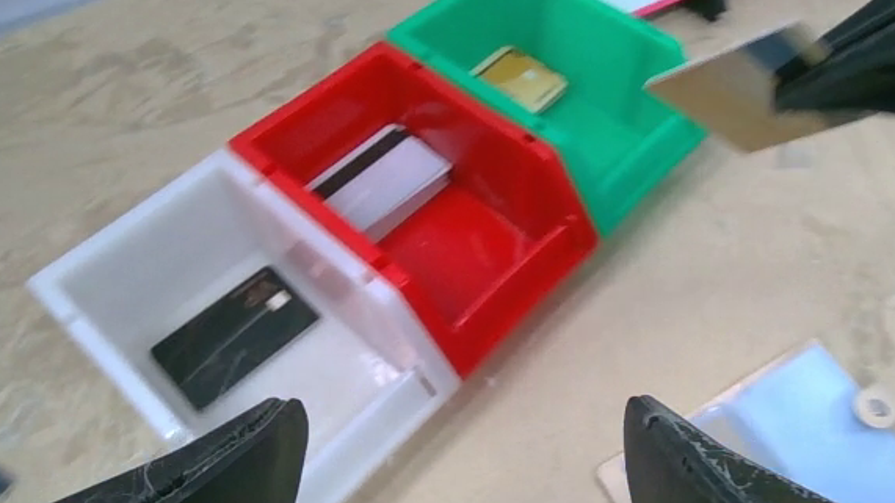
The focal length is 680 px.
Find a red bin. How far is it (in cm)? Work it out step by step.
Pixel: (499, 237)
Opposite edges: (322, 80), (543, 298)
Span in the image = √((543 - 322)² + (298 - 80)²) = 310 px
Real span ≈ 18.5 cm
Distance from the camera = focal length × real span / span in the image = 680 × 18.5 / 310 = 40.6 cm
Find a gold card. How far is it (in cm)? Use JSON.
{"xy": [513, 71], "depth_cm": 49.2}
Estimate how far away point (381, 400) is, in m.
0.335
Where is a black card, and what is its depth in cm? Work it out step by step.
Pixel: (235, 334)
Opposite edges: (175, 380), (292, 289)
Span in the image = √((292 - 175)² + (380 - 289)²) = 148 px
Real span ≈ 8.4 cm
Distance from the camera = focal length × real span / span in the image = 680 × 8.4 / 148 = 38.6 cm
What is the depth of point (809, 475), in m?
0.352
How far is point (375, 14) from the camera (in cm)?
54.6
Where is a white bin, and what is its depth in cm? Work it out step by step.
Pixel: (217, 227)
Opposite edges: (129, 214), (379, 464)
Span in the image = √((379 - 129)² + (464 - 214)²) = 354 px
Real span ≈ 18.3 cm
Distance from the camera = focal length × real span / span in the image = 680 × 18.3 / 354 = 35.2 cm
